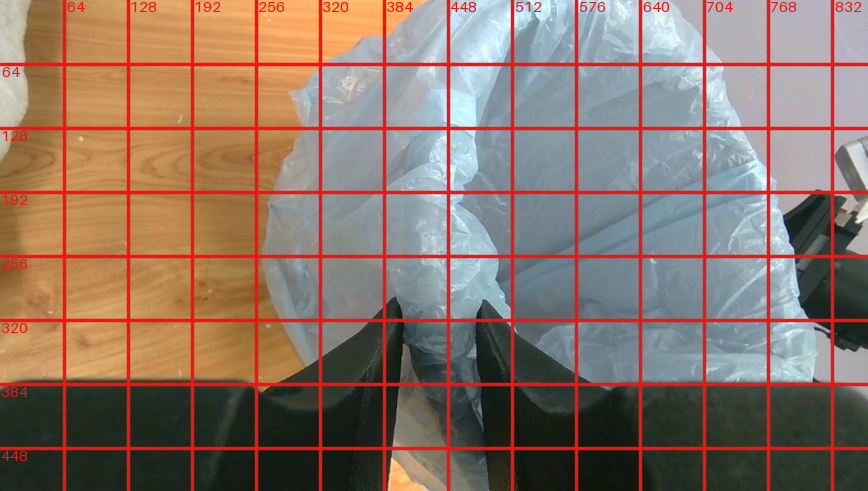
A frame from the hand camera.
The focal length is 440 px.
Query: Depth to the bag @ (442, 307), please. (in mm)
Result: 124mm.
